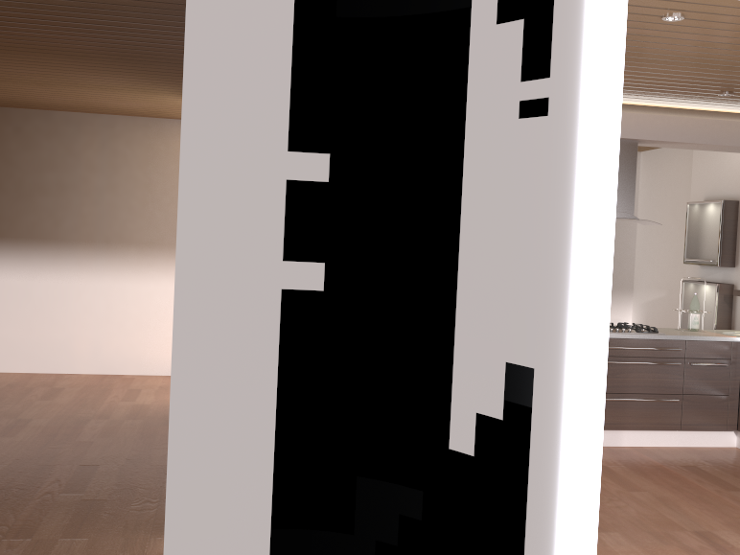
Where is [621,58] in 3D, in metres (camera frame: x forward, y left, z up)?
(2.97, -0.88, 0.77)

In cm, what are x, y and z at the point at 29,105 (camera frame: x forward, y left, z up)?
(843, 337, 170)

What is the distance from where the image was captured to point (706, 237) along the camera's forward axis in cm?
779

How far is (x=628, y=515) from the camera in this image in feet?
16.4

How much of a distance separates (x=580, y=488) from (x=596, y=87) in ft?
4.61

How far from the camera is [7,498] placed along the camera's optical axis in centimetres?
479

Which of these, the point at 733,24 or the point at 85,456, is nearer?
the point at 733,24

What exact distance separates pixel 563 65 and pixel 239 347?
1456 millimetres

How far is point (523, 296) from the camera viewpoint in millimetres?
2927

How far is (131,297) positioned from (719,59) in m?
6.21

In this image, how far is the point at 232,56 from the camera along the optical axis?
2724 millimetres

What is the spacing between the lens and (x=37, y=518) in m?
4.51

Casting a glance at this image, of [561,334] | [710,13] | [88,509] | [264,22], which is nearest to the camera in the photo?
[264,22]

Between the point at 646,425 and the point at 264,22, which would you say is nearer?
the point at 264,22

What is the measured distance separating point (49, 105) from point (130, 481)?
4612mm

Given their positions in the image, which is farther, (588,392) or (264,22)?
(588,392)

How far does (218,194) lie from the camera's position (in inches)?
108

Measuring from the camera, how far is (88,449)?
593cm

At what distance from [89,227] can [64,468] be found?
3.91m

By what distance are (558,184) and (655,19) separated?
5.71 ft

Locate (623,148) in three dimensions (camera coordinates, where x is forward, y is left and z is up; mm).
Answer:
(6690, -2005, 1024)

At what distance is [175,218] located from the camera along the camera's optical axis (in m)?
8.95

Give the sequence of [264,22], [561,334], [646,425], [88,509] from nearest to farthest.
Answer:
[264,22] < [561,334] < [88,509] < [646,425]
